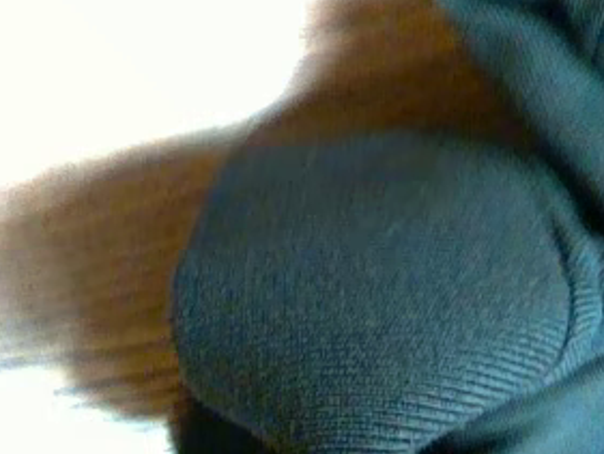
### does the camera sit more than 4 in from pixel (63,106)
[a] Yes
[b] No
a

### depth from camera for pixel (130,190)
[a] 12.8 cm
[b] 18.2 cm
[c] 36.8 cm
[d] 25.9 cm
b

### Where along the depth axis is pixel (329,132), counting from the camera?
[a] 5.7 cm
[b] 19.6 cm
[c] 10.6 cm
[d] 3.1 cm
b

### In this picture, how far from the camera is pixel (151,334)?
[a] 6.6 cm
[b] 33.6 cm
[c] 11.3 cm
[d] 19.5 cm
d

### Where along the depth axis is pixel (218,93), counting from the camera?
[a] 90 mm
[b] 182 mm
b

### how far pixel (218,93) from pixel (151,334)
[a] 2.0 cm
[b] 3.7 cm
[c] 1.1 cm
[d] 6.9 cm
d

